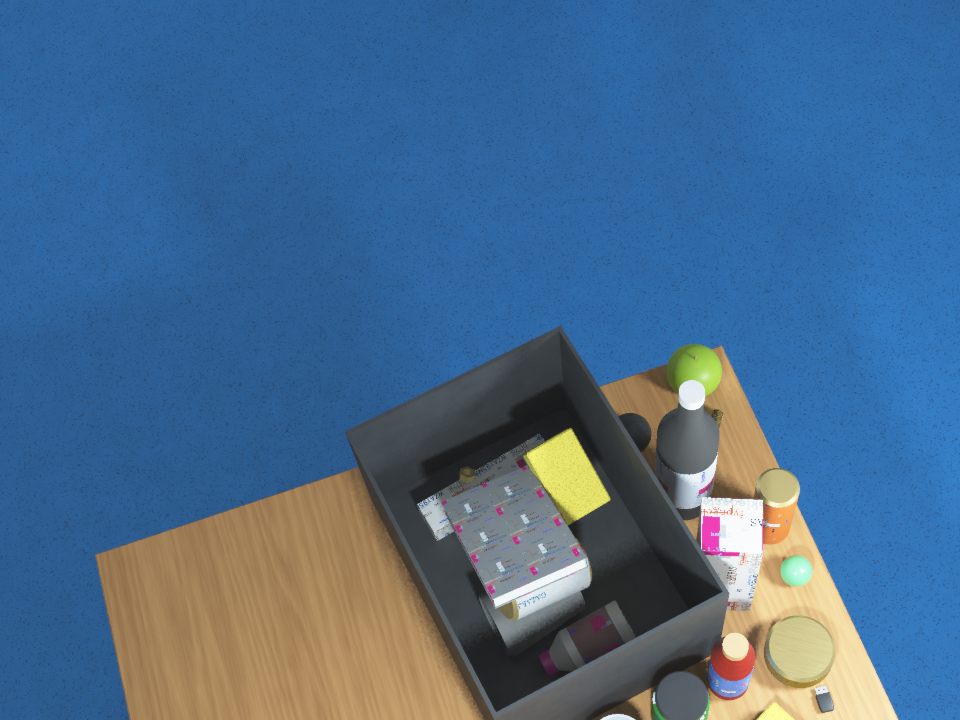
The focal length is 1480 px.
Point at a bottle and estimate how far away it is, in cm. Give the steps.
Position in the image: (687, 451)
Opposite edges: (656, 448), (717, 452)
Apparent size = sqrt((717 - 656)^2 + (452 - 448)^2) = 61 px
Real size ≈ 7.3 cm
Distance from the camera = focal length * real size / apparent size = 1480 * 7.3 / 61 = 177.1 cm
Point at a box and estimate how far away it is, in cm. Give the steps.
Position in the image: (733, 544)
Opposite edges: (704, 553), (762, 555)
Apparent size = sqrt((762 - 704)^2 + (555 - 553)^2) = 58 px
Real size ≈ 6.6 cm
Distance from the camera = focal length * real size / apparent size = 1480 * 6.6 / 58 = 168.4 cm
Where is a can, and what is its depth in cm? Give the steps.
Position in the image: (799, 651)
Opposite edges: (788, 685), (810, 618)
Apparent size = sqrt((810 - 788)^2 + (685 - 618)^2) = 71 px
Real size ≈ 8.8 cm
Distance from the camera = focal length * real size / apparent size = 1480 * 8.8 / 71 = 183.4 cm
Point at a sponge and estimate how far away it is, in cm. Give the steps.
Position in the image: (567, 475)
Opposite edges: (546, 441), (587, 513)
Apparent size = sqrt((587 - 546)^2 + (513 - 441)^2) = 83 px
Real size ≈ 10.3 cm
Distance from the camera = focal length * real size / apparent size = 1480 * 10.3 / 83 = 183.7 cm
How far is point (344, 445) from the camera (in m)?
3.022
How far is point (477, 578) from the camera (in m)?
1.930
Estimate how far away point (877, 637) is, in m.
2.739
